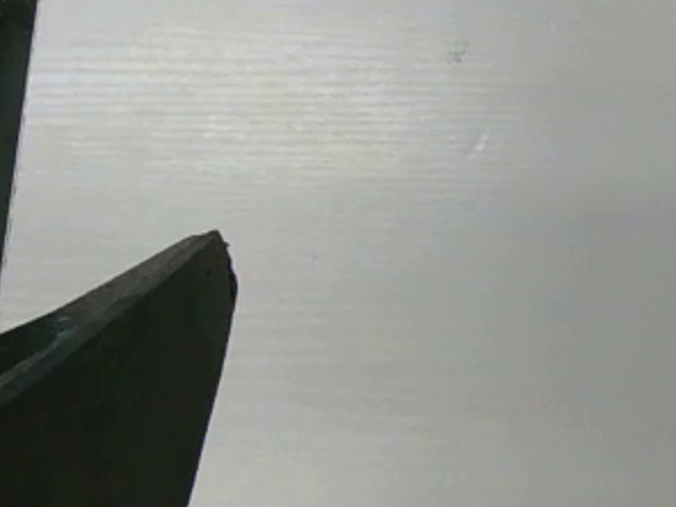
**Question:** Could you tell me how far apart pixel (432, 277) and pixel (423, 238) really are?
**Answer:** 1.3 cm

**Question:** Could you tell me how far apart pixel (332, 113) and pixel (46, 325) really are?
**Answer:** 23.6 cm

**Question:** Could you tell me how far apart pixel (151, 348) and pixel (393, 252) really are?
**Answer:** 21.3 cm

**Question:** Compare pixel (432, 277) with pixel (46, 325): which one is closer to the camera?
**Answer:** pixel (46, 325)

